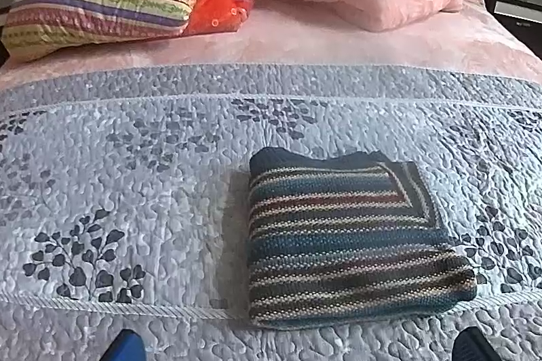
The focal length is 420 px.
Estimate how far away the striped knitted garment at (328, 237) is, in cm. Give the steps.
Actual size ≈ 25.2 cm
Edge pixels: (247, 237), (450, 237)
Size in the image = 450 - 247 = 203 px
Distance = focal length * actual size / size in the image = 420 * 25.2 / 203 = 52.1 cm
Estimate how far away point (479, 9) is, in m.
1.411
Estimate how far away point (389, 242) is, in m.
0.485
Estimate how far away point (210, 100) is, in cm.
77.6
